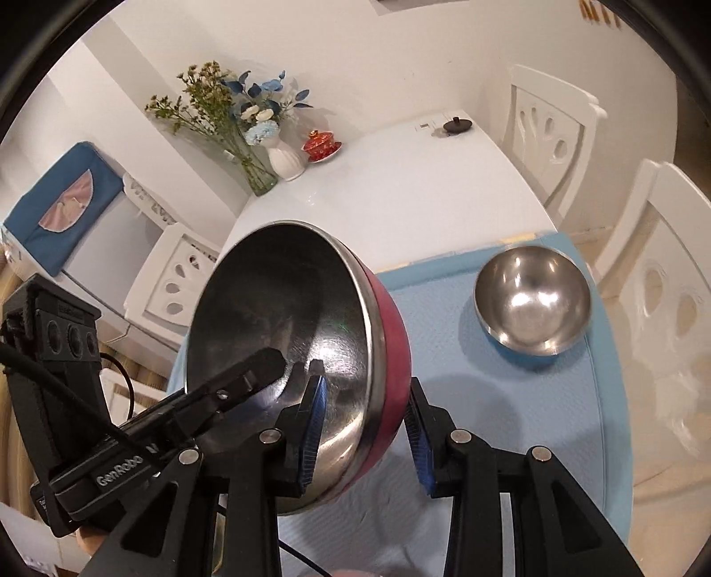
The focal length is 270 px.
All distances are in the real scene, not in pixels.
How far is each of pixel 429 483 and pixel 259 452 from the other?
1.94 inches

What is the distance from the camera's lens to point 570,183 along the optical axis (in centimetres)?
30.9

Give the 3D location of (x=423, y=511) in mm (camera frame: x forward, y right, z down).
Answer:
(197, 60, 178)

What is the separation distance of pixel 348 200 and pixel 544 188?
0.402 m

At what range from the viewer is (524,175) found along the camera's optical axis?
47.2 cm

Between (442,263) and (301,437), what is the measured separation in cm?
29.3

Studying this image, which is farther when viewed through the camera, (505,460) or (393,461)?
(393,461)

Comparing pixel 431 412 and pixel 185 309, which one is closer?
pixel 431 412

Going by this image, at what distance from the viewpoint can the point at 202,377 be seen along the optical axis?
13.9 cm

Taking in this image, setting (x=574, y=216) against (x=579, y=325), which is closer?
(x=579, y=325)

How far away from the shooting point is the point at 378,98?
58.9cm

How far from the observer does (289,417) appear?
89 mm

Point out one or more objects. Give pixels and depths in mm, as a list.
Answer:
- blue mat (511,399): 215 mm
- red lidded cup (321,144): 647 mm

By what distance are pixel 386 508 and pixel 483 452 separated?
0.207 m

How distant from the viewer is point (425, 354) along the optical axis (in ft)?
0.913

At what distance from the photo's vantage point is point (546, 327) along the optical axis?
0.684ft

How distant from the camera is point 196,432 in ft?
0.343

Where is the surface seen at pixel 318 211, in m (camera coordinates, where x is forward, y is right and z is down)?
(0.553, -0.085, -0.225)
